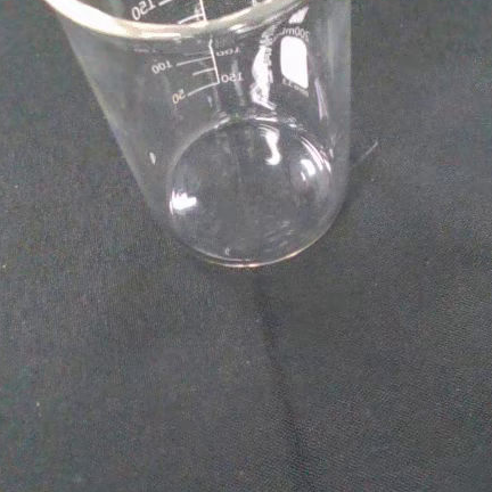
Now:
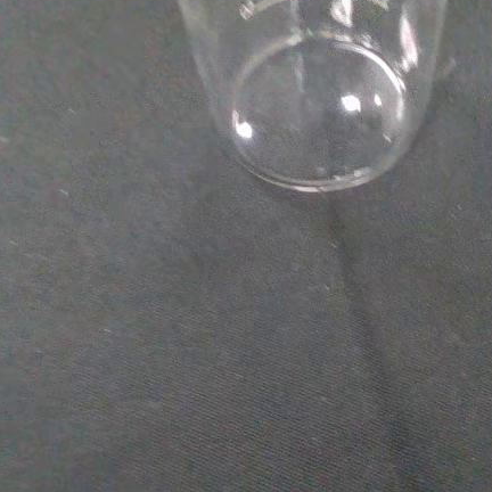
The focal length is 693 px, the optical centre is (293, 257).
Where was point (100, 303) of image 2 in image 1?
[32, 377]
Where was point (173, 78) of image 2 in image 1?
[114, 155]
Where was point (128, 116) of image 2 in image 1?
[69, 192]
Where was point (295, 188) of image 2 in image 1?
[223, 264]
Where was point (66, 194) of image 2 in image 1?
[6, 268]
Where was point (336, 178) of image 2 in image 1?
[262, 254]
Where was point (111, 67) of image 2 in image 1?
[55, 144]
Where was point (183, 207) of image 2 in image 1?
[117, 282]
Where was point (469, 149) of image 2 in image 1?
[388, 227]
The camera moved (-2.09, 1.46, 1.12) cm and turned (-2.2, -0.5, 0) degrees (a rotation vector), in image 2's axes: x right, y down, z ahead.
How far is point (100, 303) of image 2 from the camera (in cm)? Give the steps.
In image 1: (32, 377)
Lens distortion: small
Corrected for the turn = (32, 377) rotated by (2.2, 0.5, 0) degrees = (40, 349)
Parallax in x = 40 - 100 = -60 px
Pixels from centre = 40 - 293 = -253 px
Depth = (focal length · move right - pixels from centre · move ahead) / parallax = (693 · (-2.09) - (-253) · 1.12) / (-60) = (-1448.37 - (-283.36)) / (-60) = -1165.01 / (-60) = 19.4 cm
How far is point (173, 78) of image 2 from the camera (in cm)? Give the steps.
In image 1: (114, 155)
Lens distortion: small
Corrected for the turn = (114, 155) rotated by (2.2, 0.5, 0) degrees = (119, 128)
Parallax in x = 119 - 173 = -54 px
Pixels from centre = 119 - 293 = -174 px
Depth = (focal length · move right - pixels from centre · move ahead) / parallax = (693 · (-2.09) - (-174) · 1.12) / (-54) = (-1448.37 - (-194.88)) / (-54) = -1253.49 / (-54) = 23.2 cm
